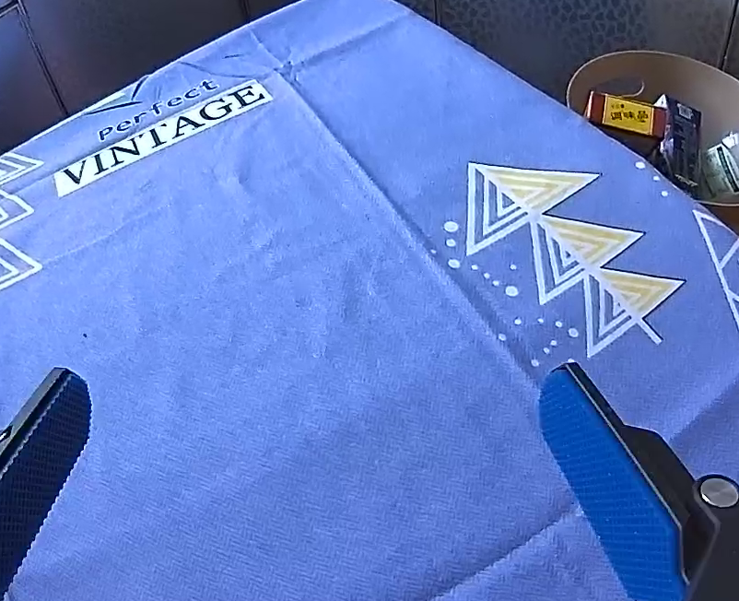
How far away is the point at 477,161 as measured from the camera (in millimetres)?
337

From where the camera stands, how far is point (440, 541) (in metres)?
0.221

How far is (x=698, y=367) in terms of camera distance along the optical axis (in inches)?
9.76

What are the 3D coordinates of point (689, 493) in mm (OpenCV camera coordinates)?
(46, 29, 68)

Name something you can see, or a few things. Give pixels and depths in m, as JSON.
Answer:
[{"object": "dark blue carton", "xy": [683, 138], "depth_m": 0.408}, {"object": "blue tablecloth", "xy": [273, 263], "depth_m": 0.306}, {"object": "yellow-red box", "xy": [623, 115], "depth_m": 0.357}]

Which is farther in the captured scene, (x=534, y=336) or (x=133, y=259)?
(x=133, y=259)

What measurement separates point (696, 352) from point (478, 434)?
0.393 feet

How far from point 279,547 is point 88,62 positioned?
737 mm

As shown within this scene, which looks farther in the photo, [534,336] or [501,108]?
[501,108]

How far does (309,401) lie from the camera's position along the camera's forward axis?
10.22 inches

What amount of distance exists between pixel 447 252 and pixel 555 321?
6.9cm

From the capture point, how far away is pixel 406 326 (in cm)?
27.7

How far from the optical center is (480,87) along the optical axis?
374 millimetres

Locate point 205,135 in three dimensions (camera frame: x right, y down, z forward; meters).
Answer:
(-0.115, -0.115, 0.376)

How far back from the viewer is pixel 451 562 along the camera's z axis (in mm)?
216

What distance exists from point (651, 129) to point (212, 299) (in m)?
0.311

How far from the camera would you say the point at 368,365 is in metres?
0.268
